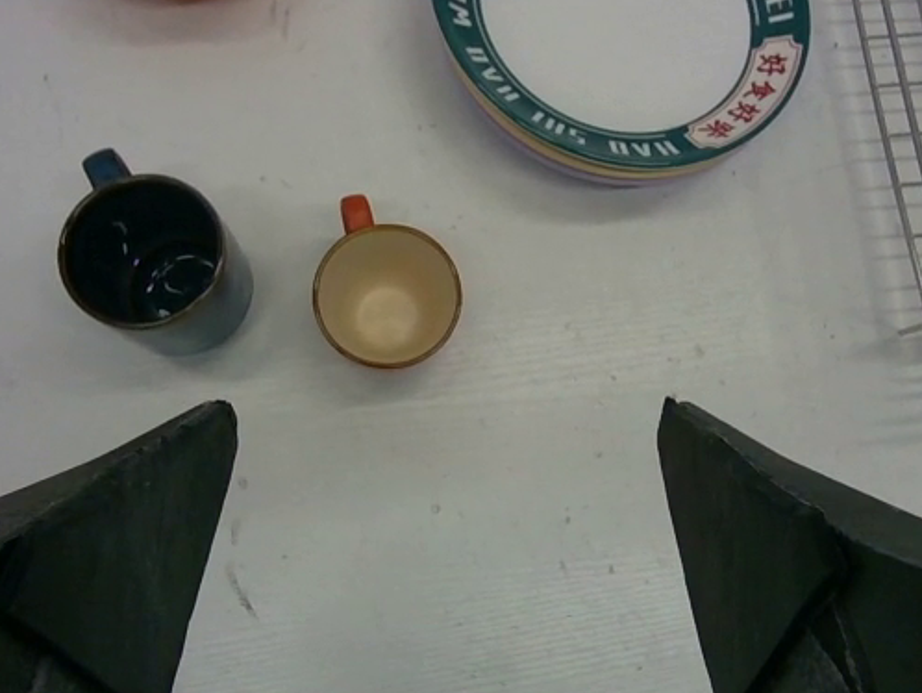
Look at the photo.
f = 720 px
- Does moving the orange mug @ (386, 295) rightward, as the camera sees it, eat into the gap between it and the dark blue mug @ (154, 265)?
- no
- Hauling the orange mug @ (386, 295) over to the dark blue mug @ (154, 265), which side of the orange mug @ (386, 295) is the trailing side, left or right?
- right
